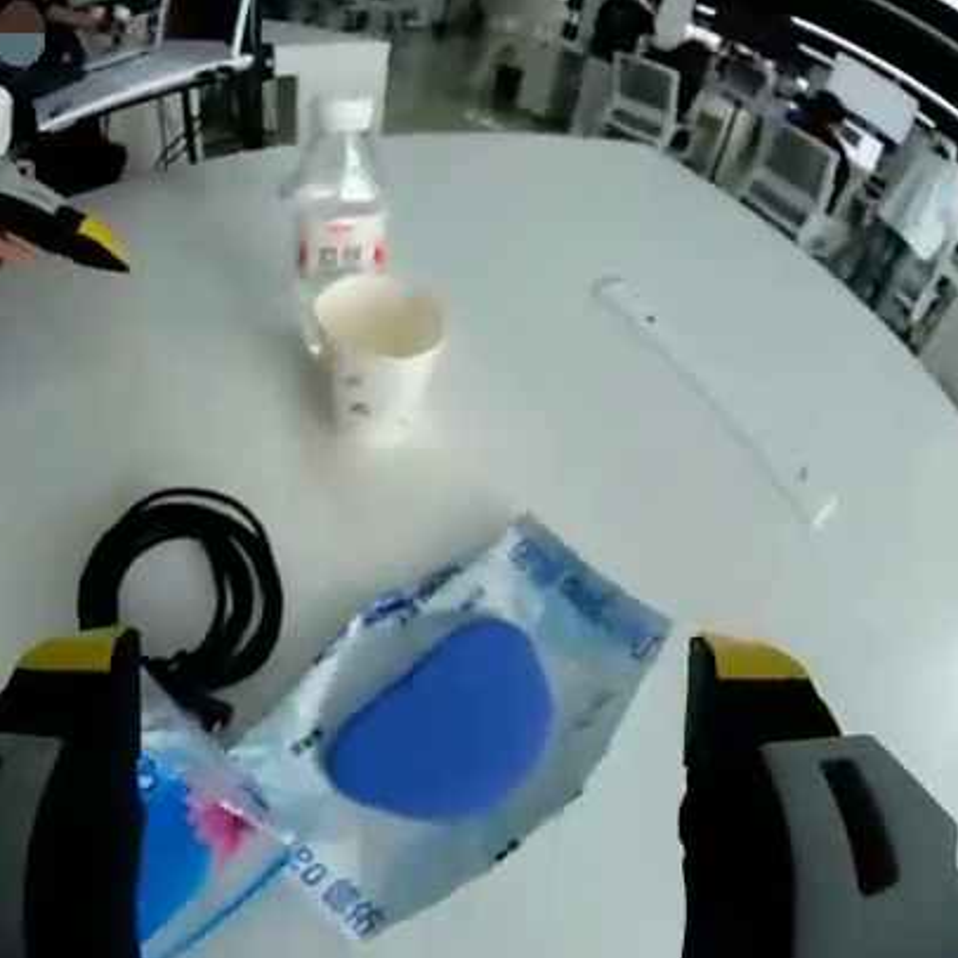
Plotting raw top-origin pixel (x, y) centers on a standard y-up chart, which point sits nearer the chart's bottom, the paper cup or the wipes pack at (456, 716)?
the paper cup
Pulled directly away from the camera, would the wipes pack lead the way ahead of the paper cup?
no
